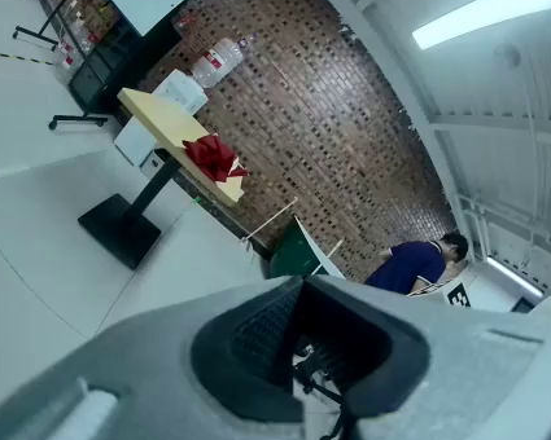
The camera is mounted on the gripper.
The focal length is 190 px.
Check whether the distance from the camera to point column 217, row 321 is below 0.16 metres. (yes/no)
Yes

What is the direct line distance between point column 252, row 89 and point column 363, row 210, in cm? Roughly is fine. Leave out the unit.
188

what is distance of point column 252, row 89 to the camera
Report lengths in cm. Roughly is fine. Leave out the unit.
161

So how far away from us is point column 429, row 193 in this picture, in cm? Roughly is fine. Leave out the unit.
231

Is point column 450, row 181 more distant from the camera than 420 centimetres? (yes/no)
No

